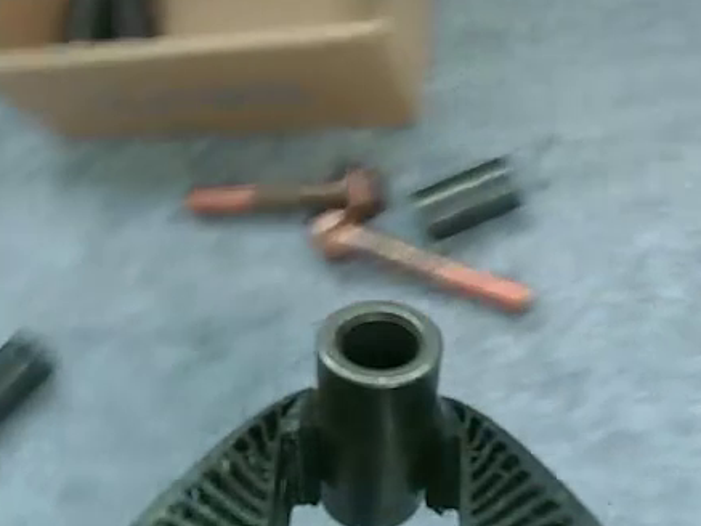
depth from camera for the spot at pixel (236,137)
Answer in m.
0.283 meters

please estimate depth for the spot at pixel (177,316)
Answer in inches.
10.3 inches

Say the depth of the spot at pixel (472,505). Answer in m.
0.096 meters

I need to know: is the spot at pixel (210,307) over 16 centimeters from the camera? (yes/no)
yes

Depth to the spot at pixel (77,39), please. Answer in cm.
29.8 centimeters

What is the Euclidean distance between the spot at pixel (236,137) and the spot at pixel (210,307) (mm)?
68 millimeters

